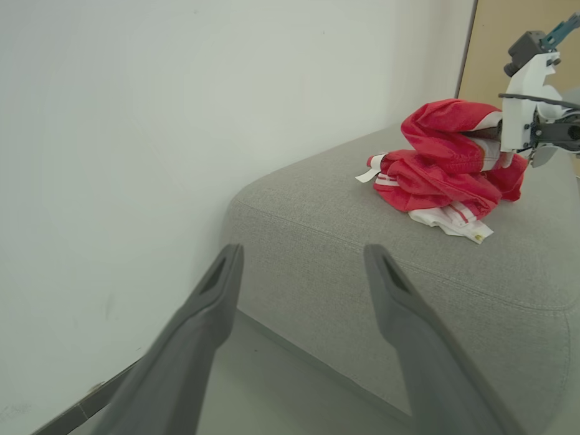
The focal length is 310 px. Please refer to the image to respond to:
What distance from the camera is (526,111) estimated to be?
29.0cm

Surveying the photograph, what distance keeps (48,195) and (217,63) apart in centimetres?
30.5

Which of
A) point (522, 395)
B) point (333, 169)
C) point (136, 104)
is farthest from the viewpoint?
point (333, 169)

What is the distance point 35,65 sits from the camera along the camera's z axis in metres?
0.328

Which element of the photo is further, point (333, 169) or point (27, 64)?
point (333, 169)

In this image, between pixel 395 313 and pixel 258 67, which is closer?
pixel 395 313

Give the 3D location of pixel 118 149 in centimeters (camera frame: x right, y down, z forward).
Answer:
(-23.4, -9.3, 42.5)

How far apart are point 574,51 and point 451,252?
5.666 feet

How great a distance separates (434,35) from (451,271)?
118.1 cm

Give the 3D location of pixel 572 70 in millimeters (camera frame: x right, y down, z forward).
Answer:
(1381, -724, 1309)

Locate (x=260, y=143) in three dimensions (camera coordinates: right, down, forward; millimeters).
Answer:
(-57, -151, 618)

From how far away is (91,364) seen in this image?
501mm

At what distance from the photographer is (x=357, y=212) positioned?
41.6cm

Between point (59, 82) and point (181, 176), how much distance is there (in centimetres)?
20.4

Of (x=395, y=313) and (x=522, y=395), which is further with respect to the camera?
(x=522, y=395)

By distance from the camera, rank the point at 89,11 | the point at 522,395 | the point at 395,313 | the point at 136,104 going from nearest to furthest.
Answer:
the point at 395,313
the point at 522,395
the point at 89,11
the point at 136,104

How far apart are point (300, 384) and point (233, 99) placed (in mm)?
530

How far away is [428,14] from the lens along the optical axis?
1023mm

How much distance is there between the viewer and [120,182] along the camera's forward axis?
44.2 centimetres

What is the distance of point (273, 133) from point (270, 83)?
9.9cm

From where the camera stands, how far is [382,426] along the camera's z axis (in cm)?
48.9

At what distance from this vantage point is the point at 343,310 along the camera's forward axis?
397 mm

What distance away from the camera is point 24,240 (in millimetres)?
379
